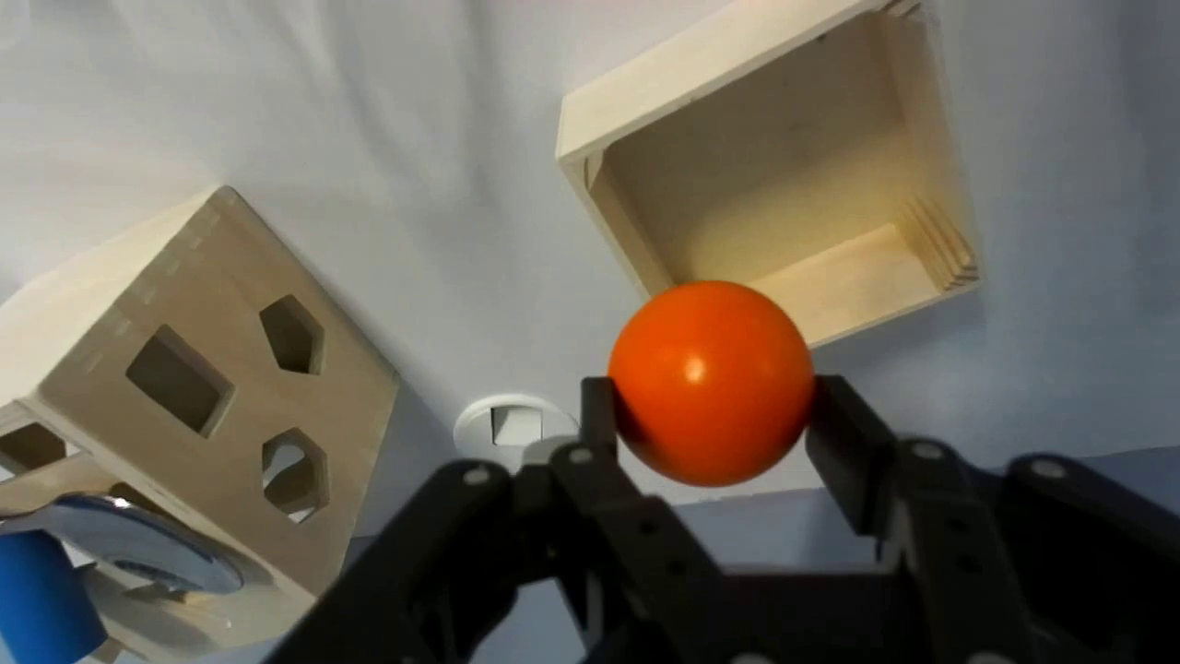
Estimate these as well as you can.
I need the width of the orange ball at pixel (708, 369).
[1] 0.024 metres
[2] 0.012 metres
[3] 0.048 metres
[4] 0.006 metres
3
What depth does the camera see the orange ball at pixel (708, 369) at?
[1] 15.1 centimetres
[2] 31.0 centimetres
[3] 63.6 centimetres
1
